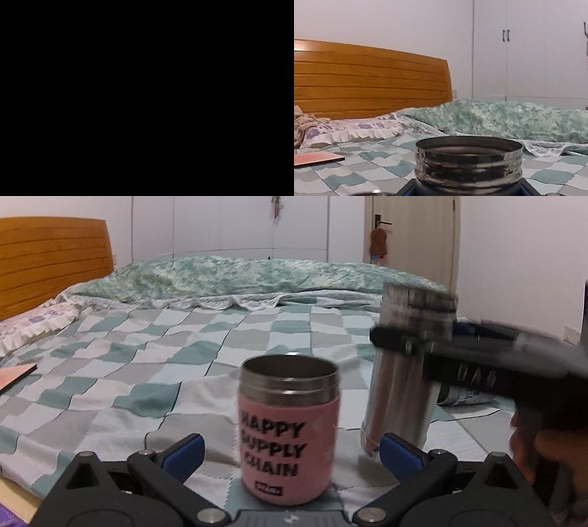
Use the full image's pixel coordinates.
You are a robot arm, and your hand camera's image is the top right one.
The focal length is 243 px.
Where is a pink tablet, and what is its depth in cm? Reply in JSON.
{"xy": [305, 160], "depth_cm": 67.7}
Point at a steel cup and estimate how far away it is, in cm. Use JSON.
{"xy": [468, 194], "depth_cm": 10.4}
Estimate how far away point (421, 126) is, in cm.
129.9
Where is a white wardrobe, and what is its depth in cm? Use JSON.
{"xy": [552, 22], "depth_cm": 200.7}
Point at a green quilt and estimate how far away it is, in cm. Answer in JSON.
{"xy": [581, 123], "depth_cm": 92.8}
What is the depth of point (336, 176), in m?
0.57
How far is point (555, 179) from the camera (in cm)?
59.1
